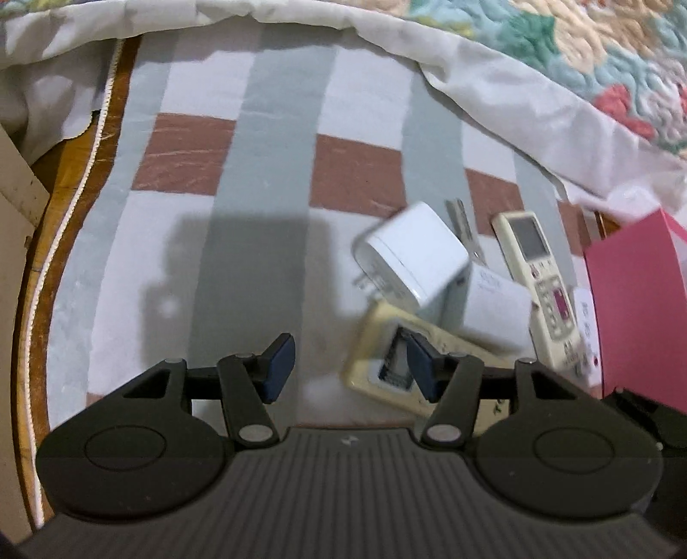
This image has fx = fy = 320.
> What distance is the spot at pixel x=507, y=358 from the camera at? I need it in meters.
0.204
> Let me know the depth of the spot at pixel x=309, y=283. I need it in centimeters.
19.3
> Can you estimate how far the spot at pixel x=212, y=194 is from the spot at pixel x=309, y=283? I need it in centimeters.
8.8
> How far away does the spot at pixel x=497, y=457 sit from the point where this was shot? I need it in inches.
2.0
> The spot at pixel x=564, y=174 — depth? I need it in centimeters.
28.9
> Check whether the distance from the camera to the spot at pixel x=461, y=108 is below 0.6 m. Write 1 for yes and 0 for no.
1
